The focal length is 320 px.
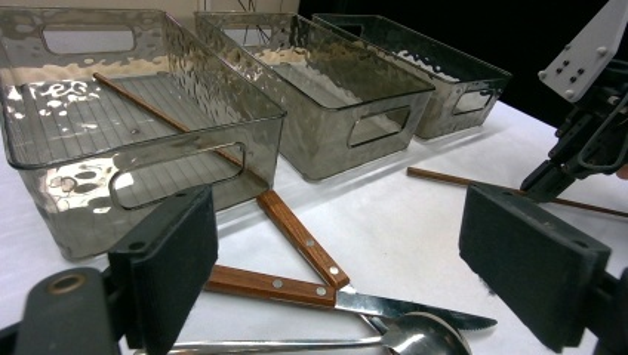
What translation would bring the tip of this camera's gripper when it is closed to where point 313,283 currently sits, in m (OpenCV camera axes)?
(-0.010, 0.059, 0.090)

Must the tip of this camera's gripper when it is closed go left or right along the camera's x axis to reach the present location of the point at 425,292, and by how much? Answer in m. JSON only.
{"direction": "right", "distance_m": 0.069}

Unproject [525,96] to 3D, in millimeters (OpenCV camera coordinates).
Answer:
(481, -185, 727)

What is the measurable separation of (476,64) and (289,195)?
14.26 inches

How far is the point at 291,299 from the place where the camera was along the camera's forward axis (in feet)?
0.64

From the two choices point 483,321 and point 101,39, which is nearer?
point 483,321

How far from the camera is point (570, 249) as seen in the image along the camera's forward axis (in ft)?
0.21

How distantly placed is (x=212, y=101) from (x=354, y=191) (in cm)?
16.9

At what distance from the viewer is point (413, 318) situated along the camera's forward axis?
190 mm

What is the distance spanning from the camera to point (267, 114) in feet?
0.82

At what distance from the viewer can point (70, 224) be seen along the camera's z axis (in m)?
0.18

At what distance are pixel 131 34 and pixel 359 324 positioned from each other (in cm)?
38.7

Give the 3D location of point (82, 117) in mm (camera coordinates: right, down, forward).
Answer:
(-225, -58, 309)

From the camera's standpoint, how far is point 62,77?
0.35 meters

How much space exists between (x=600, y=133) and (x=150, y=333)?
0.35 m

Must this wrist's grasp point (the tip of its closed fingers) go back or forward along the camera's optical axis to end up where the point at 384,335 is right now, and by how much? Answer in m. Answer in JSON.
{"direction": "forward", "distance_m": 0.071}

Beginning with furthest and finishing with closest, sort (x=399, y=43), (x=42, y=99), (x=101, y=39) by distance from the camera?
(x=399, y=43)
(x=101, y=39)
(x=42, y=99)

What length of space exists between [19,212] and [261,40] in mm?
360

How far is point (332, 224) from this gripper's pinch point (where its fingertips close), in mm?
151

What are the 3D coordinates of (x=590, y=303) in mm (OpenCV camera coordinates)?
(56, 25, 64)

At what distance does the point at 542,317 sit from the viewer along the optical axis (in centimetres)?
7.1

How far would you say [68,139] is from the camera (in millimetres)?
280

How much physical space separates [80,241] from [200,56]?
0.21 m

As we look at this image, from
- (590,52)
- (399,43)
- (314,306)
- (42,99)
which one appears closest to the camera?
(314,306)

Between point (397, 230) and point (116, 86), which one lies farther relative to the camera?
point (116, 86)

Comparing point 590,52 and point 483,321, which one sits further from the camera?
point 590,52

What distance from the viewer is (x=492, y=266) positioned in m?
0.09
